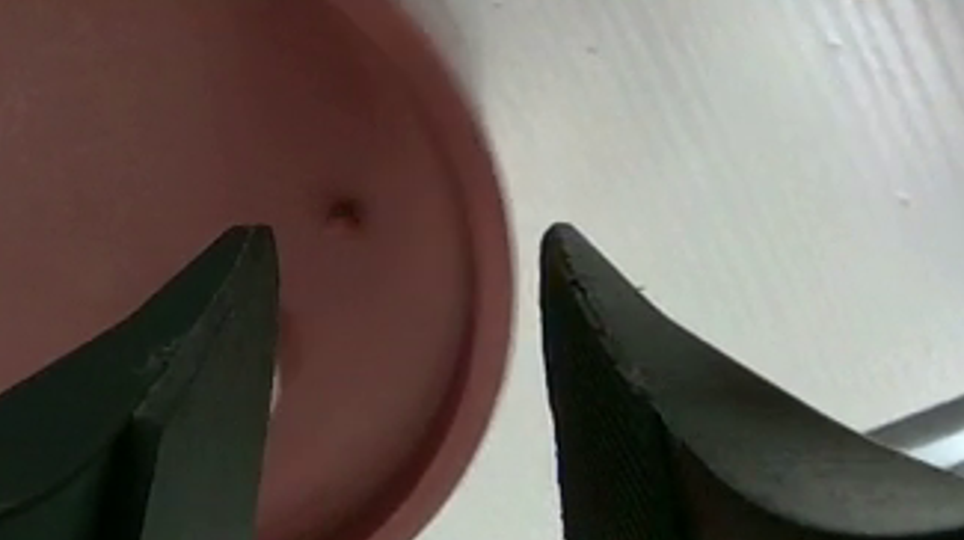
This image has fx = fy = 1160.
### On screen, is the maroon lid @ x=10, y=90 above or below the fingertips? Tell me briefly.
The maroon lid @ x=10, y=90 appears above the fingertips in the camera image.

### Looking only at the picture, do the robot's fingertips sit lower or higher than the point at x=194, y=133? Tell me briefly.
In the picture, the robot's fingertips appear lower than the point at x=194, y=133.

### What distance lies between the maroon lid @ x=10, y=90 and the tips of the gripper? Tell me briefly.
Looks like 8.2 cm.

